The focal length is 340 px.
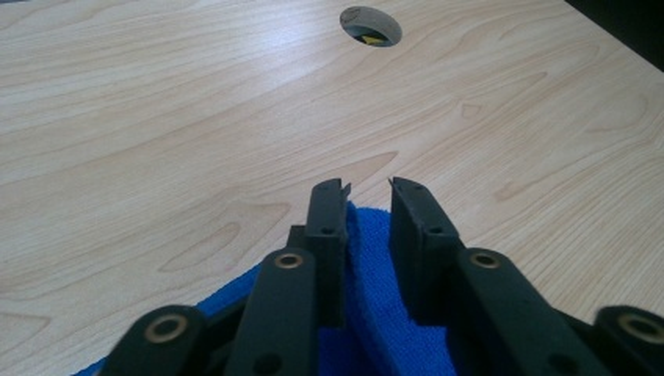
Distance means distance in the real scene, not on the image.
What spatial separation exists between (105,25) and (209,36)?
0.058 meters

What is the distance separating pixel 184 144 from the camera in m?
0.170

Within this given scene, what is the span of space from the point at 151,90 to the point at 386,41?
0.166m

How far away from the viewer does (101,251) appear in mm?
136

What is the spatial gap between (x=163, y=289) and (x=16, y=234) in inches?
2.43

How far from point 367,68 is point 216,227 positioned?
148 millimetres

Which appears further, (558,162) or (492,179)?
(558,162)

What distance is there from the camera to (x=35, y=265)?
5.07 inches

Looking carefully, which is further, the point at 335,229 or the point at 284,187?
the point at 284,187

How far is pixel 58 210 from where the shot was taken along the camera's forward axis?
141 millimetres

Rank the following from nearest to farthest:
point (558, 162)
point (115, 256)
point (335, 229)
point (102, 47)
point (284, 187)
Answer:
point (335, 229) → point (115, 256) → point (284, 187) → point (102, 47) → point (558, 162)

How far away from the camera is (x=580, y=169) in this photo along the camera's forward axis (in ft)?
0.734

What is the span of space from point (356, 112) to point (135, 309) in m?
0.151

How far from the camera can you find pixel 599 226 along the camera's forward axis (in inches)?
7.91

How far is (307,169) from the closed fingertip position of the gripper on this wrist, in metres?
0.070

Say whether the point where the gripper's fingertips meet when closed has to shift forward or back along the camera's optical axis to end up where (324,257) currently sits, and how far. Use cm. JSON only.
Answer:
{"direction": "back", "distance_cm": 3.7}

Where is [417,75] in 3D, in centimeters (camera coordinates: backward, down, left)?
(-23.8, -7.9, -6.0)

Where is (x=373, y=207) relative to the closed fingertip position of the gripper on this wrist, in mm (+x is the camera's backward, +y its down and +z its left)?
(-60, 2, -11)

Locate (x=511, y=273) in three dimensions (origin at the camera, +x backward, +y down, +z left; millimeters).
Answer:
(-67, 17, -35)

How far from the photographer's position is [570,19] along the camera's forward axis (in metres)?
0.339

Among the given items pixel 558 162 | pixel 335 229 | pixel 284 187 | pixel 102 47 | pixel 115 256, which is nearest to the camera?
pixel 335 229

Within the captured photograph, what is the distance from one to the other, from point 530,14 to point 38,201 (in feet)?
1.320

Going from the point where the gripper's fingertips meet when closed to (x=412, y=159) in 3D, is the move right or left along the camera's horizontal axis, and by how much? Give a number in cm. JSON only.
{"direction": "right", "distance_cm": 3.7}

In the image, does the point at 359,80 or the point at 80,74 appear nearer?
the point at 80,74

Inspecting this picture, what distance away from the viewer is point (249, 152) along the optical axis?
176mm

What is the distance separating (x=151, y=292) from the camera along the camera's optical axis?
132 mm

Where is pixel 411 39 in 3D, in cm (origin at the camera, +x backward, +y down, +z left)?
(-26.0, -11.4, -6.0)
